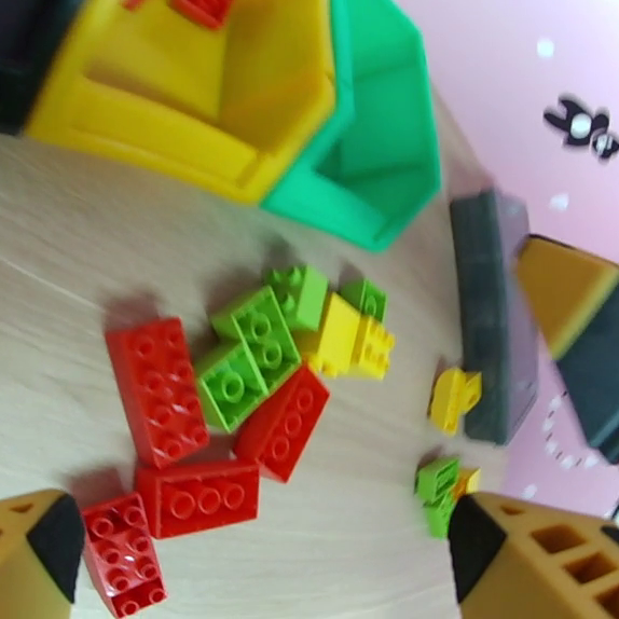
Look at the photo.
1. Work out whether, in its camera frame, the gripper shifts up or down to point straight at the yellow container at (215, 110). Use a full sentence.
In the wrist camera image, pointing straight at the yellow container at (215, 110) requires the gripper to move up.
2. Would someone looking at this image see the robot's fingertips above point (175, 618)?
Yep.
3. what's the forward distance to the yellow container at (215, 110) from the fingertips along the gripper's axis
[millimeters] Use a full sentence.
In the gripper's forward direction, the gap from the tips to the yellow container at (215, 110) measures 209mm.
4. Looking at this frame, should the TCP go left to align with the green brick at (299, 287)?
nope
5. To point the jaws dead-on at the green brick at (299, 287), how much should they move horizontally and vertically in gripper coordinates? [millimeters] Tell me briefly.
You'd move 18mm right and 24mm down.
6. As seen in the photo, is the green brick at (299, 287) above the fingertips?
Yep.
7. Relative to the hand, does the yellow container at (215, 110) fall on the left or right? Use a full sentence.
In this image, the yellow container at (215, 110) sits on the gripper's left.
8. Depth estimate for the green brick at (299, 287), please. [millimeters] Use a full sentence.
Along the camera's viewing axis, the green brick at (299, 287) is 248mm out.
